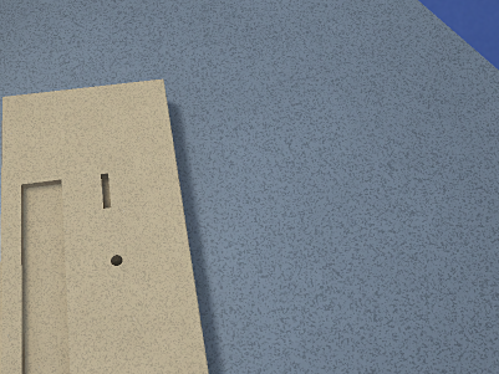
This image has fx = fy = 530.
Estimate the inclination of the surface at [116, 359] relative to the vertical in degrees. 90 degrees
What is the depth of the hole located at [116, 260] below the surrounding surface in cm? 0.8 centimeters
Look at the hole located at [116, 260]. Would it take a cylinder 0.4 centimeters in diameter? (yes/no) Yes
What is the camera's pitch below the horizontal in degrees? 59 degrees
